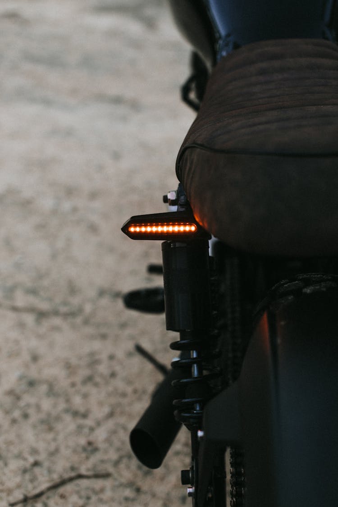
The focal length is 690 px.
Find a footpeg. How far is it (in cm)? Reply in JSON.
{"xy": [146, 300], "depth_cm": 138.3}
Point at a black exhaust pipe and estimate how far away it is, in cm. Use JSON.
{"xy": [157, 425], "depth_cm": 102.9}
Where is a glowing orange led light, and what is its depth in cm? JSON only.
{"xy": [163, 228], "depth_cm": 91.8}
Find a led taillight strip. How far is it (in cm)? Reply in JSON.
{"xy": [165, 226], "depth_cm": 91.7}
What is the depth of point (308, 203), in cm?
73.5
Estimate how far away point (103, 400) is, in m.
1.538
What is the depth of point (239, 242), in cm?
76.4
